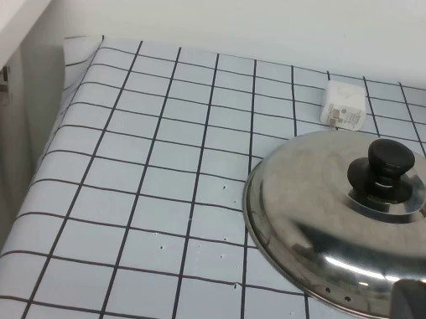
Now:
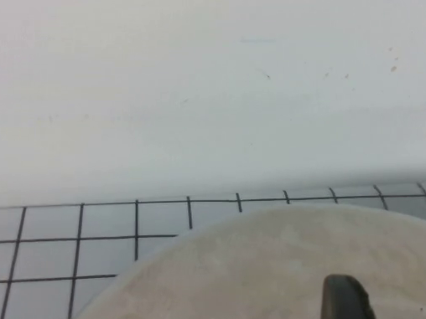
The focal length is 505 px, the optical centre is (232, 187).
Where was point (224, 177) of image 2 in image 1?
[321, 52]
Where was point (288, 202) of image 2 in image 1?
[365, 82]
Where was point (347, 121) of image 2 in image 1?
[422, 21]
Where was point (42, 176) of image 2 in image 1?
[198, 23]
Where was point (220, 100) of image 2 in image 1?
out of view
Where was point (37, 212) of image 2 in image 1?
[187, 51]
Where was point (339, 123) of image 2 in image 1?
[415, 21]
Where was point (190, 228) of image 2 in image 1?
[292, 84]
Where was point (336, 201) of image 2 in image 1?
[401, 88]
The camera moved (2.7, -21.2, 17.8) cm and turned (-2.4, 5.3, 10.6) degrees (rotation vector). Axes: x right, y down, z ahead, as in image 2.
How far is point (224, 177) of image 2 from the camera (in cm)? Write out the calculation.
Match in image 1: (321, 52)
Lens distortion: small
Without the rotation = (321, 52) rotated by (2.4, -5.3, -10.6) degrees = (246, 21)
Shift in y = 21 - 177 = -156 px
Pixels from centre = 21 - 187 = -166 px
Depth = (focal length × move down - pixels from centre × move ahead) / shift = (505 × (-21.2) - (-166) × 17.8) / (-156) = (-10706 - (-2954.8)) / (-156) = -7751.2 / (-156) = 49.7 cm
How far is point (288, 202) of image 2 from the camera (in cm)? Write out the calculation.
Match in image 1: (365, 82)
Lens distortion: small
Without the rotation = (365, 82) rotated by (2.4, -5.3, -10.6) degrees = (294, 44)
Shift in y = 44 - 202 = -158 px
Pixels from centre = 44 - 187 = -143 px
Depth = (focal length × move down - pixels from centre × move ahead) / shift = (505 × (-21.2) - (-143) × 17.8) / (-158) = (-10706 - (-2545.4)) / (-158) = -8160.6 / (-158) = 51.6 cm
